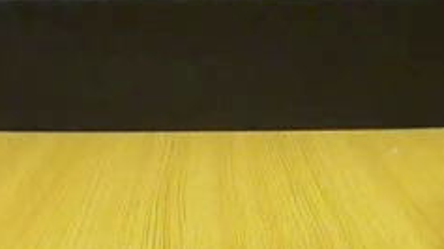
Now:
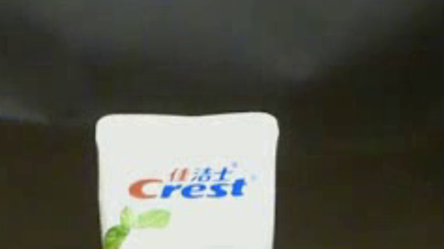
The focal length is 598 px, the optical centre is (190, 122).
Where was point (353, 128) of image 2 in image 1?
out of view
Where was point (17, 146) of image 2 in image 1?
[309, 17]
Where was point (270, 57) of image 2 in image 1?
out of view
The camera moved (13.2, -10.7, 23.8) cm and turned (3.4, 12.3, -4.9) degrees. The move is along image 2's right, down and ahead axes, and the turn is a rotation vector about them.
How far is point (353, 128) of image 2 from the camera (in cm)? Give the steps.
Match in image 1: out of view, so can't triangulate
Depth by eye: about 48.5 cm
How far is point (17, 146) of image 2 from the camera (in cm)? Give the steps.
Match in image 1: (309, 17)
Lens distortion: too large to triangulate
Depth by eye: about 44.5 cm
